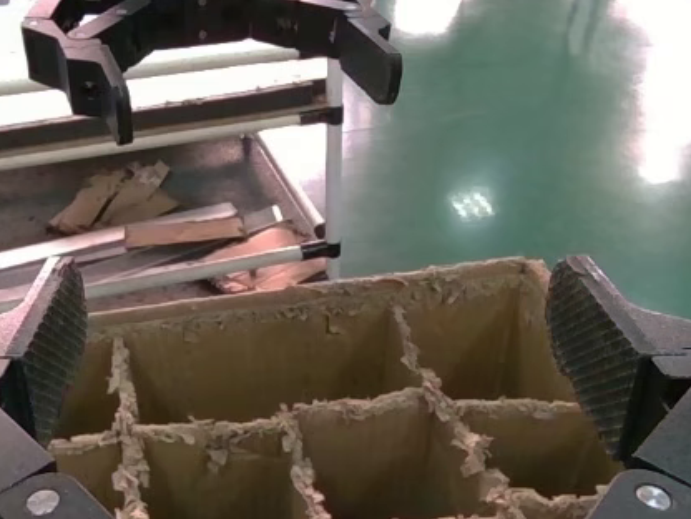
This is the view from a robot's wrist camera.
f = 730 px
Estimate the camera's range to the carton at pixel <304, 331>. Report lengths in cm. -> 49.8 centimetres
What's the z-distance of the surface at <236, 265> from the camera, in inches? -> 53.3 inches
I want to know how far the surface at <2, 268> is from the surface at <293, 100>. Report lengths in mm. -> 685 millimetres
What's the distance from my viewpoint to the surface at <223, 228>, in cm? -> 151.5 centimetres
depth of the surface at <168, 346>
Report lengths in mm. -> 473 millimetres
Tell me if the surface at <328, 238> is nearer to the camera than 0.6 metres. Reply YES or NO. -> NO
